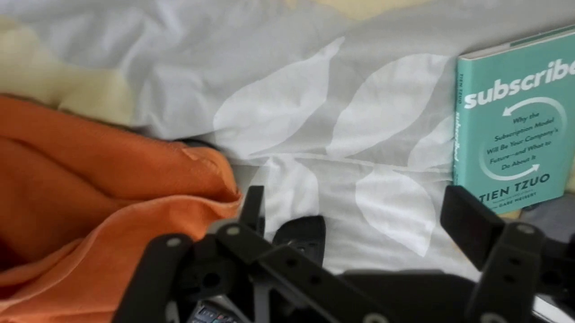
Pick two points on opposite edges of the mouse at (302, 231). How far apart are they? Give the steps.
Physical size ≈ 5.6 cm
Opposite edges: (284, 223), (325, 243)
Apparent size = √((325 - 284)² + (243 - 223)²) = 46 px
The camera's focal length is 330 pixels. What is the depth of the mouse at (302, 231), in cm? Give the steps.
Distance from the camera = focal length · physical size / apparent size = 330 · 5.6 / 46 = 40.2 cm
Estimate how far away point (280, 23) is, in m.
0.303
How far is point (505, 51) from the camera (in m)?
0.336
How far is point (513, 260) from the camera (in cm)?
9.2
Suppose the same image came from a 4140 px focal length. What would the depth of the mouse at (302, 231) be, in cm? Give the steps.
Distance from the camera = focal length · physical size / apparent size = 4140 · 5.6 / 46 = 504.0 cm
